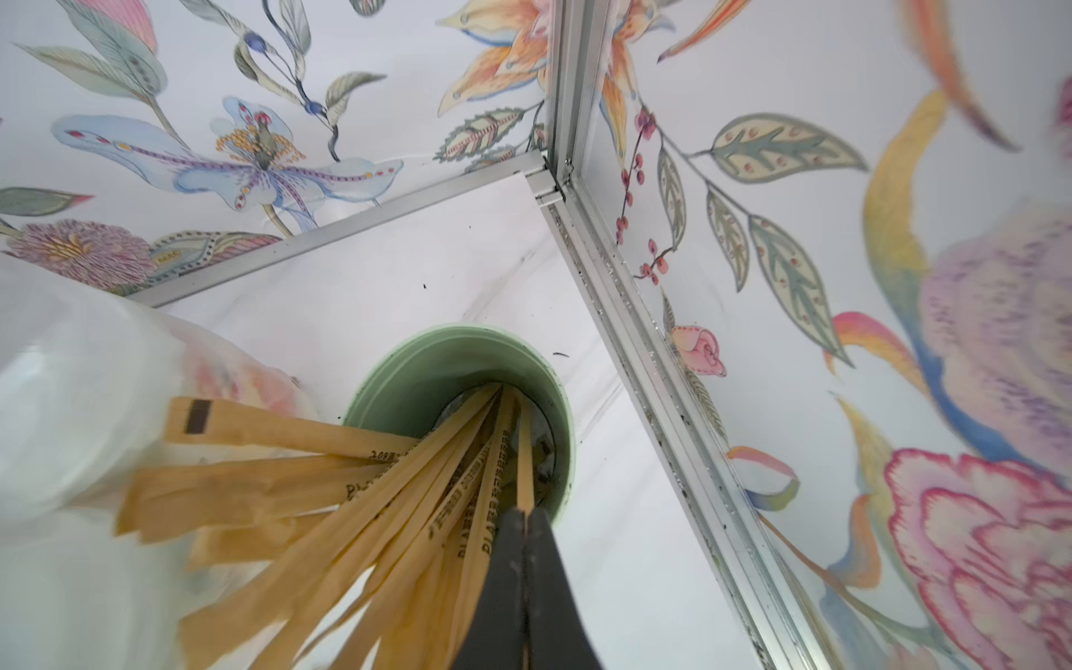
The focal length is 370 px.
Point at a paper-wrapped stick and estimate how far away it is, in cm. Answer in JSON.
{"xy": [202, 422], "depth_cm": 11.8}
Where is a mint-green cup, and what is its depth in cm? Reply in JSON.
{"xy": [455, 357], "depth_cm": 21.9}
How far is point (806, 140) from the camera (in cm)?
18.1
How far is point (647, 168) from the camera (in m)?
0.312
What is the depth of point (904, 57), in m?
0.139
